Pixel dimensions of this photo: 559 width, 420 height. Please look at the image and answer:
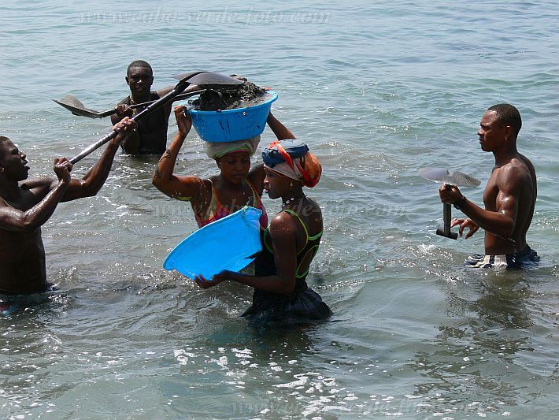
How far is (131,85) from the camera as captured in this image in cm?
1664

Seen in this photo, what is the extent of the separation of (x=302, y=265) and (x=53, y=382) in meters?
1.61

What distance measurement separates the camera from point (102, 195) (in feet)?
53.9

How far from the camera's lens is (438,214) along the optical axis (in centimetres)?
1519

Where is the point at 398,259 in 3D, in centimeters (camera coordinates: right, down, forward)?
(99, 41, 1276)

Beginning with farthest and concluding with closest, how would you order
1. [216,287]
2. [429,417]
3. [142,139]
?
[142,139], [216,287], [429,417]

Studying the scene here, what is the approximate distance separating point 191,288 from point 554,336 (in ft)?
9.72

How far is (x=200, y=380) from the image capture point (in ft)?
28.7

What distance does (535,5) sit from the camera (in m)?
42.9

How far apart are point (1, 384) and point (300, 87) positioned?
732 inches

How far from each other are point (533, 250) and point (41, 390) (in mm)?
5250

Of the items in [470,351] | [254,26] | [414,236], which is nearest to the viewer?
[470,351]

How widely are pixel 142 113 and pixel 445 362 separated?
7.93 feet

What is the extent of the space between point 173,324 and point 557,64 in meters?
20.0

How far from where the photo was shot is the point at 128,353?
9.50m

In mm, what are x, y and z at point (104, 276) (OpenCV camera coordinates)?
(-1387, 530, 12211)

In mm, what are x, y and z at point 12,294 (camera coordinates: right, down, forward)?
(-1855, 585, 10703)

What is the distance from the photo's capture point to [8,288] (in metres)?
10.6

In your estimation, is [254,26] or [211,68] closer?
[211,68]

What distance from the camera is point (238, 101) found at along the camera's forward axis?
9.40 metres

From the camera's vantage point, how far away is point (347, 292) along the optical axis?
451 inches

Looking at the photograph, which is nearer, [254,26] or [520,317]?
[520,317]

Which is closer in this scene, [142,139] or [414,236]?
[414,236]
